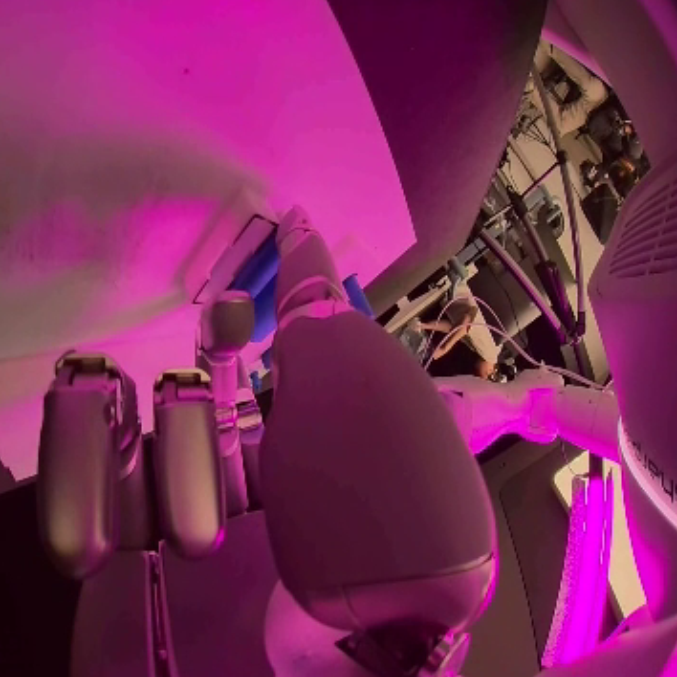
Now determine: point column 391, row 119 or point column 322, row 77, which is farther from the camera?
point column 391, row 119
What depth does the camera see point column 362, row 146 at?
12.9cm
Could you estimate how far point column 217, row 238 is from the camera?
11.3cm
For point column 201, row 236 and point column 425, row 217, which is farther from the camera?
point column 425, row 217
